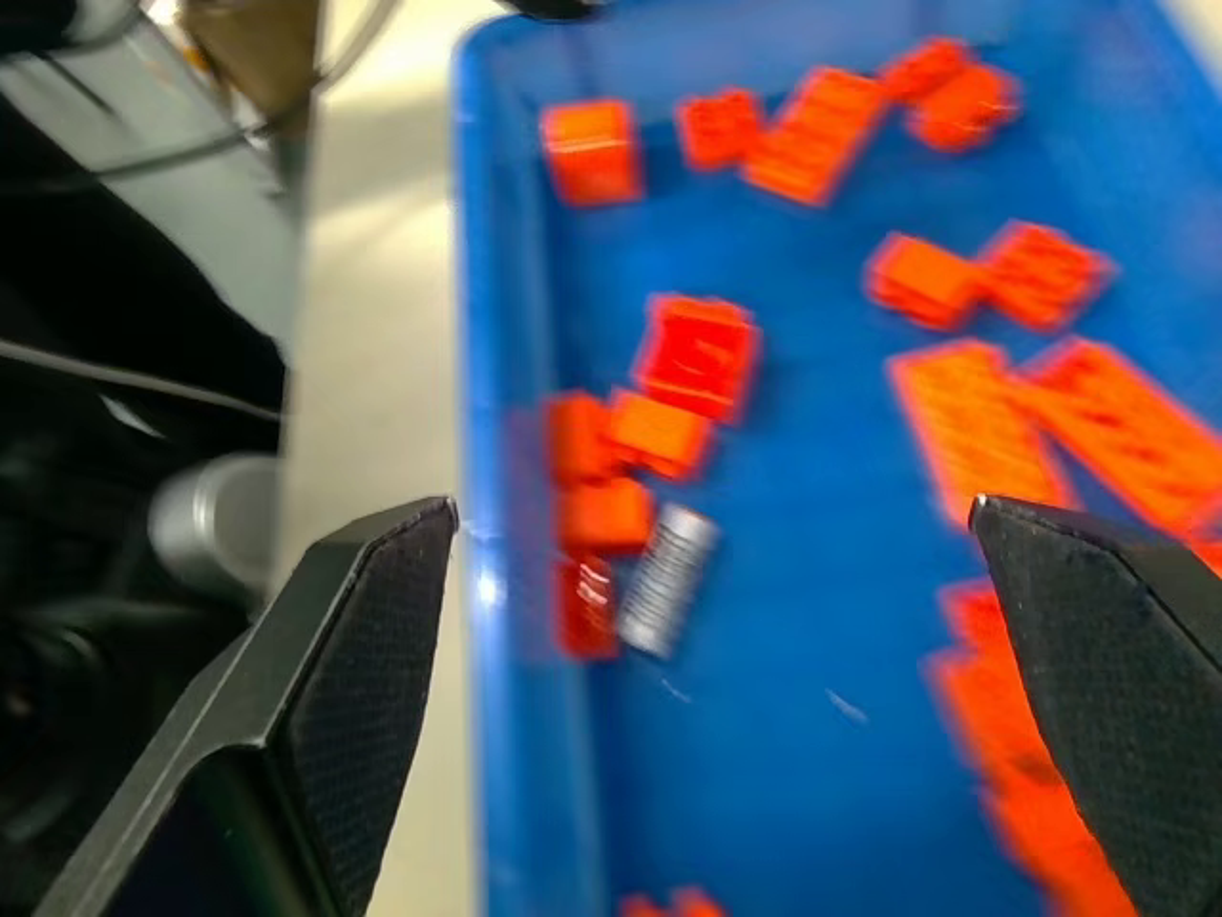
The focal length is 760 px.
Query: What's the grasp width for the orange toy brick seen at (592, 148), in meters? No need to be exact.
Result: 0.04
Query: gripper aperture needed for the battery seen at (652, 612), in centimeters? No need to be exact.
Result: 2
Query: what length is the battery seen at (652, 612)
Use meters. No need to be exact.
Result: 0.05
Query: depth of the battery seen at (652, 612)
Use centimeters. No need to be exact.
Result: 23
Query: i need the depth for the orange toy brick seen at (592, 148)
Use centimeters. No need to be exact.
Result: 29
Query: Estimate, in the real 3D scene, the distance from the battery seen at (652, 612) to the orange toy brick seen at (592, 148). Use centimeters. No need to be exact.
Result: 18
